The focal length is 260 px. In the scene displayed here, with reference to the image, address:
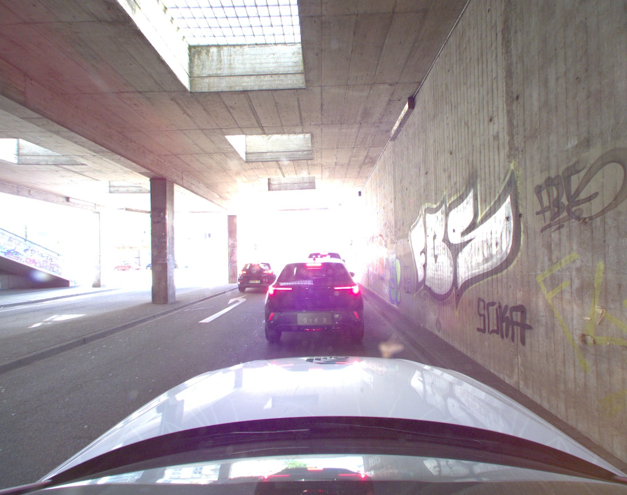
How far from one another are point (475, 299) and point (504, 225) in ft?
3.66

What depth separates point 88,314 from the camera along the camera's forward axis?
780 cm

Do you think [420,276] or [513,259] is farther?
[420,276]

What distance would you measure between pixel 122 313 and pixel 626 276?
9.21 m

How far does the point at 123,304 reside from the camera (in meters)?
9.37

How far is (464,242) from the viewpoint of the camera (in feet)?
12.0

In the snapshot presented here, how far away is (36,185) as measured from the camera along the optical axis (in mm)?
11902

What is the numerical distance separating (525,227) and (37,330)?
8609mm

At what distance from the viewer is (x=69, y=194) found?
1363cm

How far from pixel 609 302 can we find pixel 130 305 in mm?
11263

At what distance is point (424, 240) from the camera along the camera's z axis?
17.0 ft

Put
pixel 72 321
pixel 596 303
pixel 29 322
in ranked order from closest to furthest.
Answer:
pixel 596 303 → pixel 72 321 → pixel 29 322

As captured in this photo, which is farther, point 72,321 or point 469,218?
point 72,321

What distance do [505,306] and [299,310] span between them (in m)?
2.77

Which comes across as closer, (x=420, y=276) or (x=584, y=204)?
(x=584, y=204)

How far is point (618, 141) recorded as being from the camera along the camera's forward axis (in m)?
1.74

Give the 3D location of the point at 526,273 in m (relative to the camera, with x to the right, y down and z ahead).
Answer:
(2.15, 0.26, 2.55)

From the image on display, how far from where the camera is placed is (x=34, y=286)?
1602 centimetres

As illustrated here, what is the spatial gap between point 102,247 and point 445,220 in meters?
19.1

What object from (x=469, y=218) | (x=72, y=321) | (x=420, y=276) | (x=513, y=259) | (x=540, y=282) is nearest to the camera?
(x=540, y=282)

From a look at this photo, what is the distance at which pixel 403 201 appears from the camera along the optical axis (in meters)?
6.55

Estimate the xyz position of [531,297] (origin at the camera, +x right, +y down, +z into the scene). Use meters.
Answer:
(2.15, 0.49, 2.49)

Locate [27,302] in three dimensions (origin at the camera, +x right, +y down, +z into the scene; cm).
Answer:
(-1173, 228, 1128)
